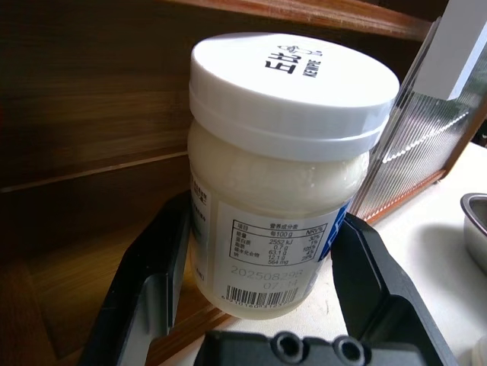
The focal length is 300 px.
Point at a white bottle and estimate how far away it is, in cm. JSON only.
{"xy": [290, 110], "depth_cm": 5.7}
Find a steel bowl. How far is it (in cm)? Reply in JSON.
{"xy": [474, 202], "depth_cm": 28.6}
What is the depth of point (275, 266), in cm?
8.5
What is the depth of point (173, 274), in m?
0.07
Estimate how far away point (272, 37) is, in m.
0.10
